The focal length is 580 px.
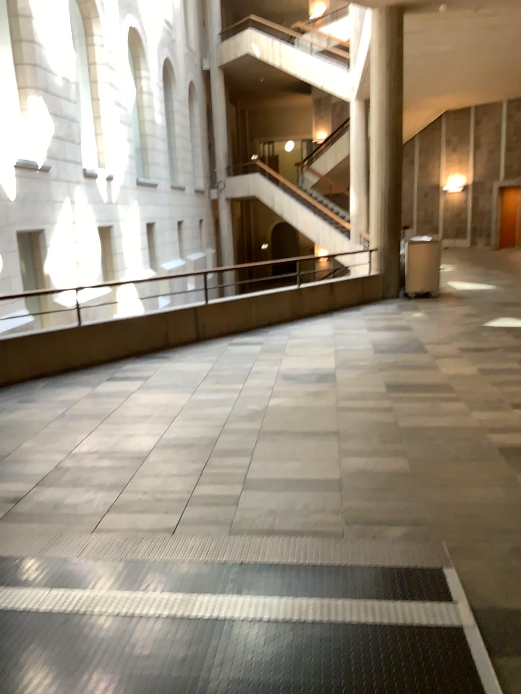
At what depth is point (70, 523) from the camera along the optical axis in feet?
10.6

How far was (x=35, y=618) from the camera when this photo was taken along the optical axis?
2375mm

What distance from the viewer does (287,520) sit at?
3162mm

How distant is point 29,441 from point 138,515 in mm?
1655

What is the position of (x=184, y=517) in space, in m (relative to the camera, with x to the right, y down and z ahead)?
(-0.42, 1.00, 3.24)

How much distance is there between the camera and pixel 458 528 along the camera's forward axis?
300 cm

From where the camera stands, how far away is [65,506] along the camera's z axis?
3.41 metres

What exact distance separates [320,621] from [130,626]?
77 centimetres

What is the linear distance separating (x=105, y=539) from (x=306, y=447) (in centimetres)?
163

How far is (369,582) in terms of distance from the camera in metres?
2.59

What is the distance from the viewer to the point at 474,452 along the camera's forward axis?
3.92m

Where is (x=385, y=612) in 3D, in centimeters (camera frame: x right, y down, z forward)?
(50, 109, 231)

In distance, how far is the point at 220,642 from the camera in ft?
7.34

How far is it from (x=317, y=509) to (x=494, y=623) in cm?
113

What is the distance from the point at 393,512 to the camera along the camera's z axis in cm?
319

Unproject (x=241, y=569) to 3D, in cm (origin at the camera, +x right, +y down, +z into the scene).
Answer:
(-8, 108, 273)
